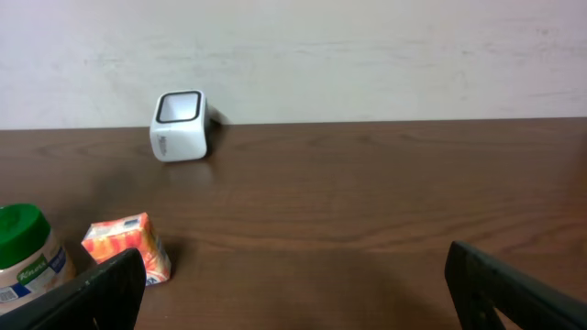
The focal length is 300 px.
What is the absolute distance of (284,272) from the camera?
0.298m

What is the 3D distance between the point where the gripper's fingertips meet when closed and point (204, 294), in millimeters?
222

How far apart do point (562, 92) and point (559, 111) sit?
3.9 centimetres

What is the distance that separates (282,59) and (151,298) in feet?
1.443

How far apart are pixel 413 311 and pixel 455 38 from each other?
47.8 cm

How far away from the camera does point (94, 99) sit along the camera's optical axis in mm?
627

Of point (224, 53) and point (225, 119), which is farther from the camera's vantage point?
point (225, 119)

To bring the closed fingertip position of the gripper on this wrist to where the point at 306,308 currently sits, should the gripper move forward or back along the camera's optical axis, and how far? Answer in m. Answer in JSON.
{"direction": "forward", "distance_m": 0.169}

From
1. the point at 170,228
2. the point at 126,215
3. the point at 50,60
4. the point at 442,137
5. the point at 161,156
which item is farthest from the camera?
the point at 50,60

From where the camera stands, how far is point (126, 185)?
449 mm

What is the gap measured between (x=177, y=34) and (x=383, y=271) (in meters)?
0.523

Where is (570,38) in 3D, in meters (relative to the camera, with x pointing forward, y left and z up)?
(0.514, -0.486, 0.217)

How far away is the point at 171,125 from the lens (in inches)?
18.34

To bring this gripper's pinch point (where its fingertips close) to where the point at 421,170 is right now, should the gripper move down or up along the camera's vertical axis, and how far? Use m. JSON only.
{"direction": "up", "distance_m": 0.025}

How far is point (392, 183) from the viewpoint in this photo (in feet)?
1.376

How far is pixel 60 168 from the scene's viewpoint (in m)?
0.506

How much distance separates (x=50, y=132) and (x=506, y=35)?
92.9cm

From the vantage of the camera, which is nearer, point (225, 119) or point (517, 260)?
point (517, 260)

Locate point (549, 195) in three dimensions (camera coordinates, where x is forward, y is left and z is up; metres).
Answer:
(0.379, -0.333, -0.041)

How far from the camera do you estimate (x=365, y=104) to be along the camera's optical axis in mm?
591

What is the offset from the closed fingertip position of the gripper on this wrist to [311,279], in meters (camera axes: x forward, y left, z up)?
(0.195, -0.020, -0.078)

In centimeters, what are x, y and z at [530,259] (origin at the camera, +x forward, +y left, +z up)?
(29.5, -24.0, -9.6)

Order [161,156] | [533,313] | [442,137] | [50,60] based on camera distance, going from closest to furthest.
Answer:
[533,313]
[161,156]
[442,137]
[50,60]

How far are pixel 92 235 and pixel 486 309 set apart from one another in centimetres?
28.7

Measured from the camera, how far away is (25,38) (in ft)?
1.877

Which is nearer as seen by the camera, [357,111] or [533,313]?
[533,313]

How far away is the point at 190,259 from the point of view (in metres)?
0.318
